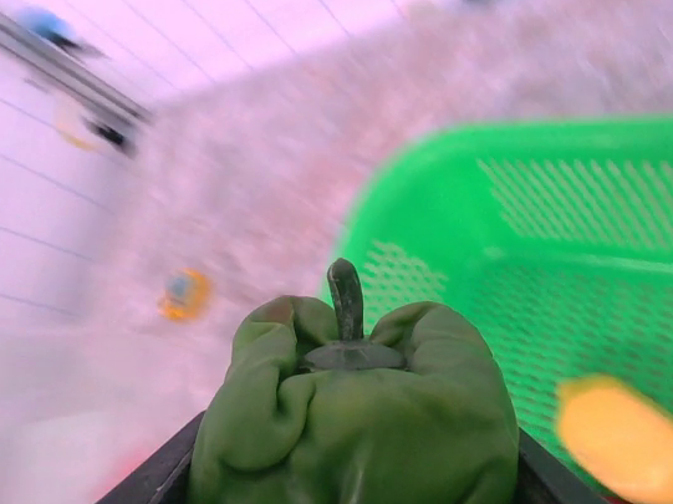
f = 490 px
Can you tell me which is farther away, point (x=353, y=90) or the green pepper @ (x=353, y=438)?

Point (x=353, y=90) is further away.

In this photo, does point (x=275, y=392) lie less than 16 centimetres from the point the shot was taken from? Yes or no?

Yes

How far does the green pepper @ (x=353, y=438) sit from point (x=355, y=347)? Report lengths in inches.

1.0 inches or so.

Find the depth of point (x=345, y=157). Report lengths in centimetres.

Close to 45.4 centimetres.

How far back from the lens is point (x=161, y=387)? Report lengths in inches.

Point (x=161, y=387) sits about 19.2 inches away.

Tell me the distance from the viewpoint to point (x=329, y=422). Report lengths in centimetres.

Point (x=329, y=422) sits about 7.0 centimetres away.

